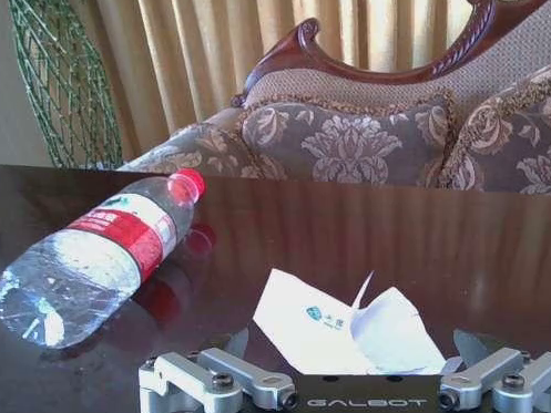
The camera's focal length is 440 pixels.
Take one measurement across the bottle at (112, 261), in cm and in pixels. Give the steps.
True span ≈ 6.5 cm
Opposite edges: (77, 220), (136, 289)
Apparent span = √((136 − 77)² + (289 − 220)²) = 91 px
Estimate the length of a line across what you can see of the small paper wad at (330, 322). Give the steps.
True span ≈ 10.6 cm
Opposite edges: (254, 319), (423, 327)
Apparent span = √((423 − 254)² + (327 − 319)²) = 169 px
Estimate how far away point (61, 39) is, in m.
1.628
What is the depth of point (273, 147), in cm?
143.0
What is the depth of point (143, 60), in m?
2.338
